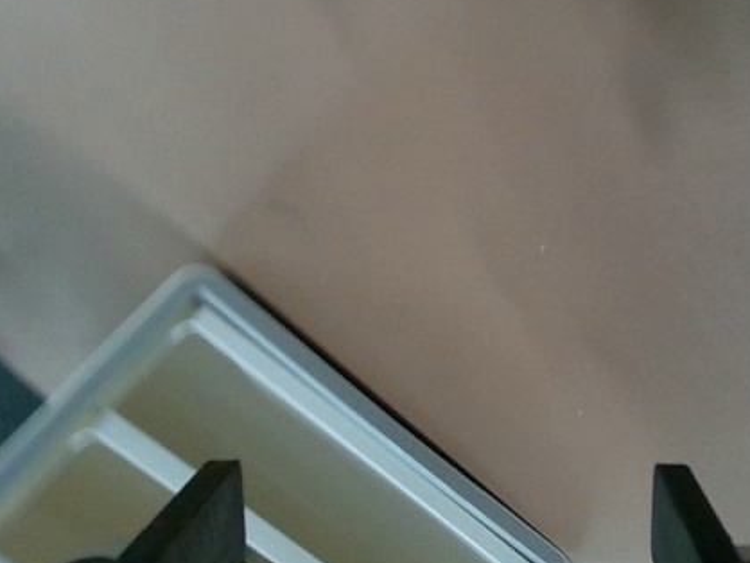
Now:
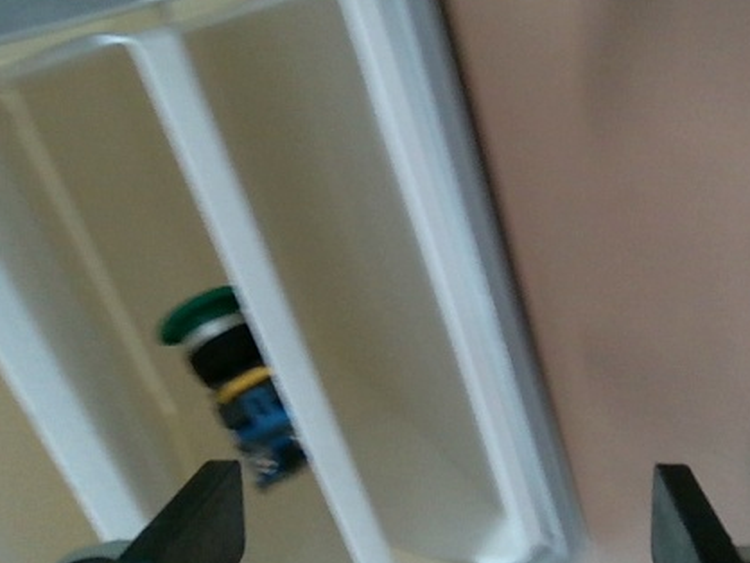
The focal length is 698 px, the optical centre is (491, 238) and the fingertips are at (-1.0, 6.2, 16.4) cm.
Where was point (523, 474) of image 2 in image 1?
[493, 540]
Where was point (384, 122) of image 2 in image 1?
[266, 384]
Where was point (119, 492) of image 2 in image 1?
out of view
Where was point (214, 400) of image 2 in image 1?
out of view
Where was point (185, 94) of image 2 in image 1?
[140, 443]
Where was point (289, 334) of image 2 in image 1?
[288, 544]
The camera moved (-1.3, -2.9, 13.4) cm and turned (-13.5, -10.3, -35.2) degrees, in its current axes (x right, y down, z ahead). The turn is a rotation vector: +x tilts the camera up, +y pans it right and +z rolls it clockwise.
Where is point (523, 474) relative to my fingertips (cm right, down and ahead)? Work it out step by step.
Match in image 1: (493, 540)
Lens distortion: small
With the camera's turn undone = (493, 540) rotated by (13.5, 10.3, 35.2) degrees = (492, 355)
Shift in y = 355 - 474 = -119 px
Pixels from centre = 355 - 238 = 117 px
Depth = (focal length * move down - pixels from centre * move ahead) / shift = (698 * (-2.9) - 117 * 13.4) / (-119) = (-2024.2 - 1567.8) / (-119) = -3592 / (-119) = 30.2 cm
Right of the camera = (x - centre x) * depth / focal length = (523 - 491) * 30.2 / 698 = 1.4 cm
Down from the camera = (y - centre y) * depth / focal length = (474 - 238) * 30.2 / 698 = 10.2 cm
Offset = (right, down, depth) - fingertips = (1.4, 10.2, 30.2) - (-1.0, 6.2, 16.4) = (2.4, 4.0, 13.8) cm
Between the fingers? no
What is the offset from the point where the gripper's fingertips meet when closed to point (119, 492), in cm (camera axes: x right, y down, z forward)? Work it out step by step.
Match in image 1: out of view, so can't triangulate
Estimated depth: about 21.2 cm
Right of the camera: about -11.5 cm
Down from the camera: about 7.8 cm
Offset = (right, down, depth) - fingertips = (-11.5, 7.8, 21.2) - (-1.0, 6.2, 16.4) = (-10.5, 1.6, 4.8) cm
Between the fingers? no
